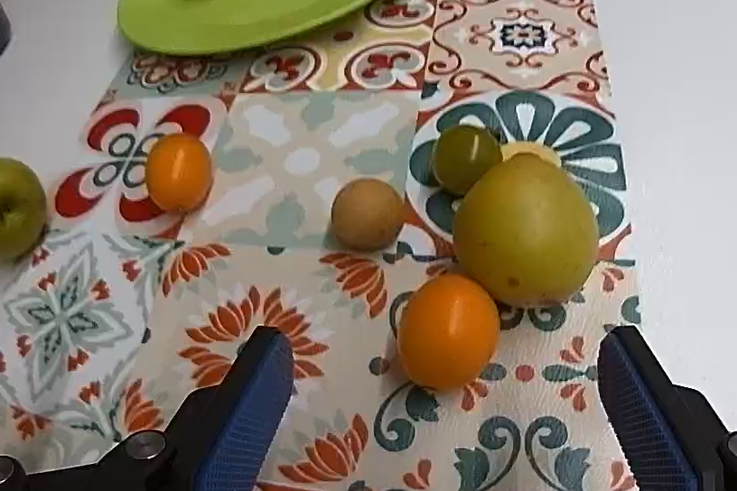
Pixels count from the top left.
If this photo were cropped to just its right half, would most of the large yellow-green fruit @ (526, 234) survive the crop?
yes

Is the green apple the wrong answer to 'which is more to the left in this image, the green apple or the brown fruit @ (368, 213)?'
no

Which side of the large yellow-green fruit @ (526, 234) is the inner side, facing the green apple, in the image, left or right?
left

